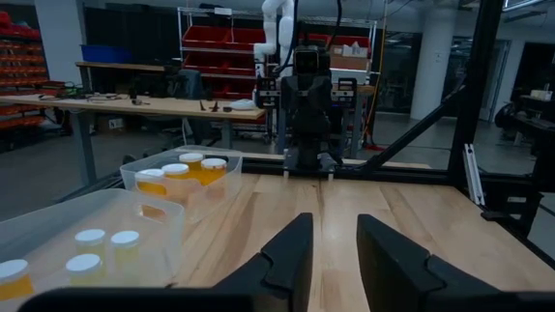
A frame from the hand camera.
Q1. how far left or right do the fingers have to go to be in line with the small medicine bottle at column 15, row 283
I need it in m. Reply in plain English.
A1. For the small medicine bottle at column 15, row 283: 0.28 metres left.

Q2. up or down, end-effector frame, gripper line to the small medicine bottle at column 15, row 283, how far
I need it in m. Tell me briefly.
A2. Go 0.13 metres down.

Q3. The small medicine bottle at column 15, row 283 — how far ahead of the fingertips along the approach axis, in m? Tell me briefly.
A3. 0.13 metres more.

